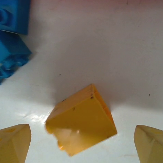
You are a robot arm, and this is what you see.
What's the tool-frame vertical offset between the gripper's line and the orange lego at column 81, row 120? Answer: 0.4 in up
